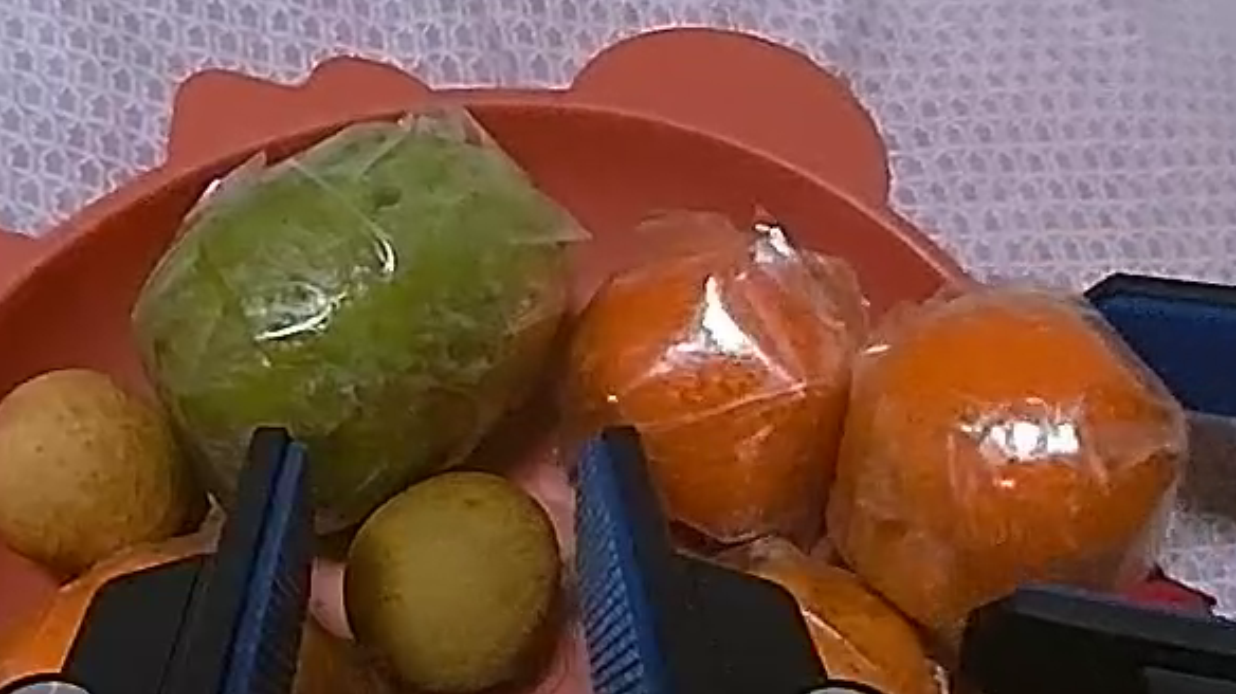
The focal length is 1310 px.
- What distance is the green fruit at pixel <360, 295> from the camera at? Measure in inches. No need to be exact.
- 6 in.
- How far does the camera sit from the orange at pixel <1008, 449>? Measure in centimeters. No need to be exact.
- 12 cm.
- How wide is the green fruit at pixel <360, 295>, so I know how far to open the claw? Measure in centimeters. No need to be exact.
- 5 cm.
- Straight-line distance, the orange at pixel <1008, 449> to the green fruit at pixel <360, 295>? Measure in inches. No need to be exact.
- 3 in.
